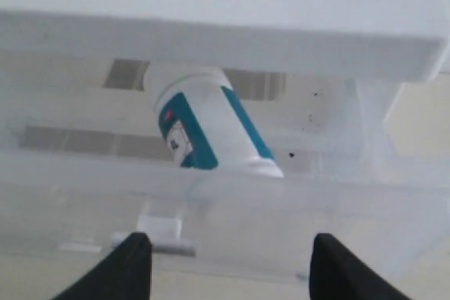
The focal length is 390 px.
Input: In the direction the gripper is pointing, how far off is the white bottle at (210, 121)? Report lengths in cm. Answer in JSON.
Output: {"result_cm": 7.6}
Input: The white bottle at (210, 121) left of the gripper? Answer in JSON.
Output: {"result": true}
